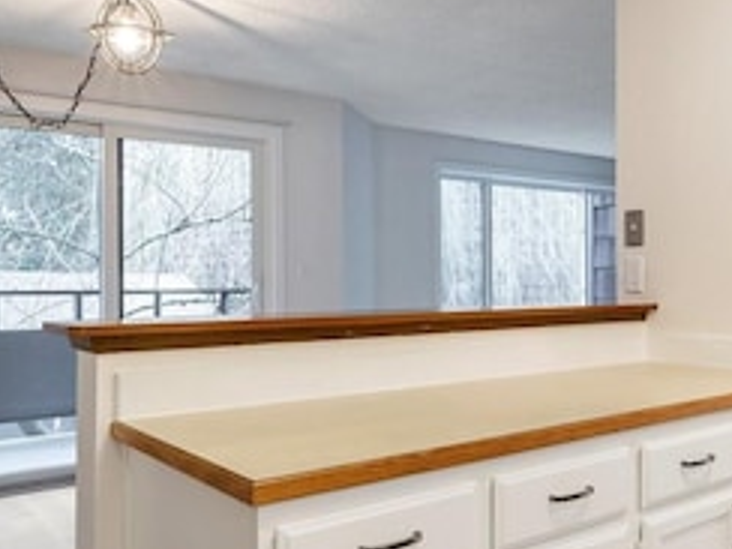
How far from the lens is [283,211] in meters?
5.67

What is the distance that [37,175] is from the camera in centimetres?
510

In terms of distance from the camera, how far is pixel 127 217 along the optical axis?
5.30 m

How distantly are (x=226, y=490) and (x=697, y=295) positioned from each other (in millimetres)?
1579

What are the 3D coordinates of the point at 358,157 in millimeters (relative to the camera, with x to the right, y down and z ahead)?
(10, -899, 6409)

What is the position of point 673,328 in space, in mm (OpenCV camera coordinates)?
(949, 168, 2337)

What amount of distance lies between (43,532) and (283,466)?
11.0 feet

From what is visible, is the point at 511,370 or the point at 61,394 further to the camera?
the point at 61,394

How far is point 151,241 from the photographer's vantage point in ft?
17.6

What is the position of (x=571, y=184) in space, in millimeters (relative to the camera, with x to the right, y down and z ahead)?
(2113, -917, 7943)

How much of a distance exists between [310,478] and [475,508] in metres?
0.32

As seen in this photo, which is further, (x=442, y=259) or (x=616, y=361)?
(x=442, y=259)

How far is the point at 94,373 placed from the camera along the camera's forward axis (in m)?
1.67

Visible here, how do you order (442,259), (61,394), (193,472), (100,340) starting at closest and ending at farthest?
(193,472) < (100,340) < (61,394) < (442,259)

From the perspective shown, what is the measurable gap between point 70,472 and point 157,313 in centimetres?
101

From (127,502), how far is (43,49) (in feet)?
12.7

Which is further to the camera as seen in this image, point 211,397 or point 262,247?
point 262,247

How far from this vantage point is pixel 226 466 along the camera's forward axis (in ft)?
4.10

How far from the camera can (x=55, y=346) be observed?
5053 mm

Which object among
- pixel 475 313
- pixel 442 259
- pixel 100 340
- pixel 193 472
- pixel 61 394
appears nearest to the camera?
pixel 193 472

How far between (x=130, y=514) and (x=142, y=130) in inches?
155

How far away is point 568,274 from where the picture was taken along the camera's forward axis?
321 inches

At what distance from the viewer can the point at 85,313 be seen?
5212 mm
